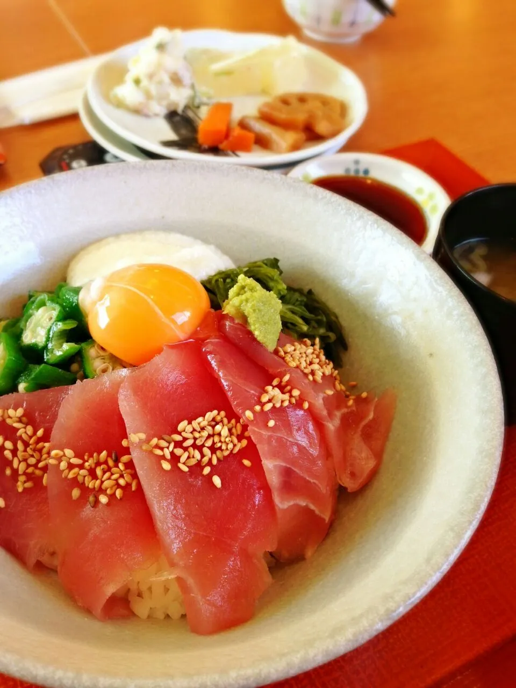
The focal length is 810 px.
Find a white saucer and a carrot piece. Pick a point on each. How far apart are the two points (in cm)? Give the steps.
White saucer: at (387, 176), depth ≈ 38.9 cm
Carrot piece: at (215, 124), depth ≈ 41.3 cm
Gap in the image plane ≈ 9.0 cm
Depth gap = 41.3 - 38.9 = 2.4 cm
Distance = √(gap in the image plane² + depth gap²) = √(9.0² + 2.4²) = 9.3 cm
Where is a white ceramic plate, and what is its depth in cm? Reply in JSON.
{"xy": [248, 105], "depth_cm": 44.9}
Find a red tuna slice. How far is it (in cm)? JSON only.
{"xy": [193, 494], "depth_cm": 26.2}
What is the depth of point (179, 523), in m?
0.26
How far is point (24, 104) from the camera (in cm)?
44.1
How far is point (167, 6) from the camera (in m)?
0.55
